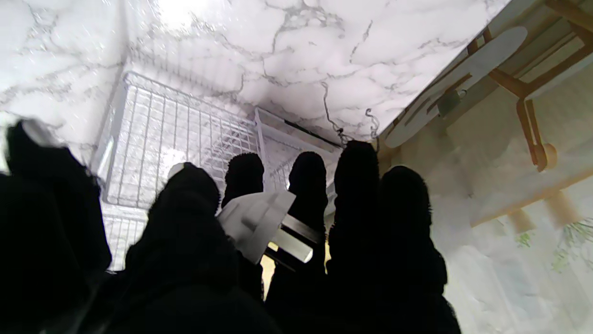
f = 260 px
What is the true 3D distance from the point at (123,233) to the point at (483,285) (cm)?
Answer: 74.0 cm
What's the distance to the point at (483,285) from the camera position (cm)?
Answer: 46.7 cm
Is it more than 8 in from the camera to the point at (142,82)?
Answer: yes
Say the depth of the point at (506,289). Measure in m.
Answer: 0.434 m
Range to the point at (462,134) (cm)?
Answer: 59.1 cm
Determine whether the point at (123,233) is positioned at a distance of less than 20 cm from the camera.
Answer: no
